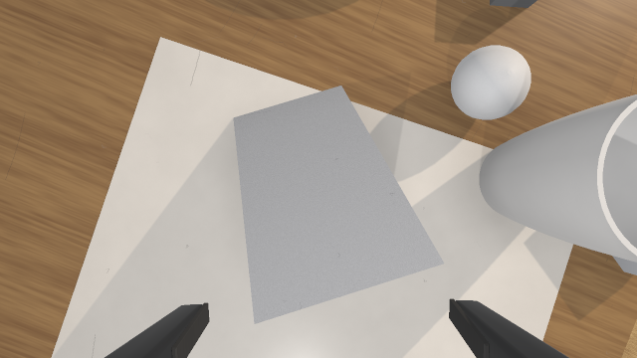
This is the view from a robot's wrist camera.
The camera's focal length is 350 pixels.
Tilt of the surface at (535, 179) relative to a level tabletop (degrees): 87
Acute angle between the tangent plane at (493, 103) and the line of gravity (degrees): 40
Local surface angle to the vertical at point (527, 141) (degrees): 6
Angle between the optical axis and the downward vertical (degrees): 2
